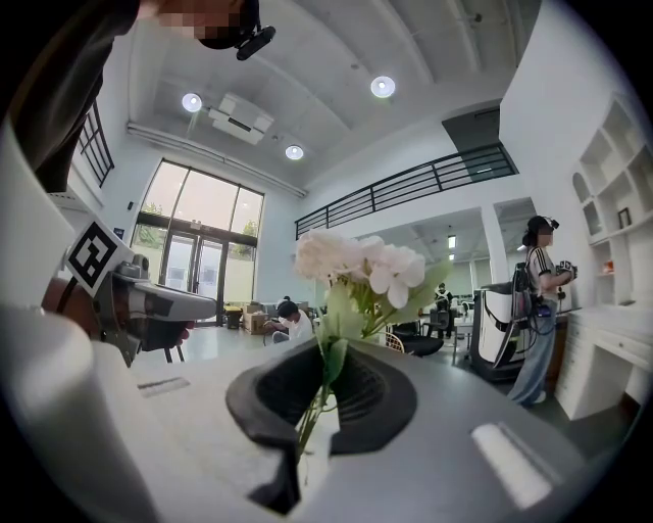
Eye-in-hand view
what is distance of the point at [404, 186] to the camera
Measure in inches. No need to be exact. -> Maybe 120 in.
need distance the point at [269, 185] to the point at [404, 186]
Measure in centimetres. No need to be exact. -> Around 438 cm.
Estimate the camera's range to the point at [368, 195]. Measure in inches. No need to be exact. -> Close to 144 in.
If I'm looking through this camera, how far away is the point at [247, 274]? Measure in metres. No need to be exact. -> Looks like 4.52 m.
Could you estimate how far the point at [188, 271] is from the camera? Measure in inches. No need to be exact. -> Approximately 131 in.
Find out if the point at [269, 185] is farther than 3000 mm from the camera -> yes
